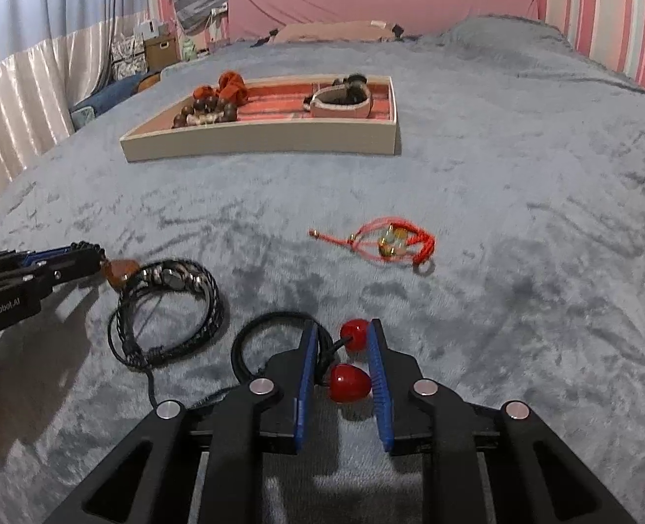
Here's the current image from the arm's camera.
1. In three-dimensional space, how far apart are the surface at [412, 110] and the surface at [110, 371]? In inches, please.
My estimate is 17.4 in.
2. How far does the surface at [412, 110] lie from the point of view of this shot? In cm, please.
Its depth is about 37.8 cm.
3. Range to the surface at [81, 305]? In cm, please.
Depth: 16.2 cm.
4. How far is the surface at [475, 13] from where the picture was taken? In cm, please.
I'd estimate 116.4 cm.
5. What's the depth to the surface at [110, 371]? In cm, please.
Roughly 12.9 cm from the viewpoint.
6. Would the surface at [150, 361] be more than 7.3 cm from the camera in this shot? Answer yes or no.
yes
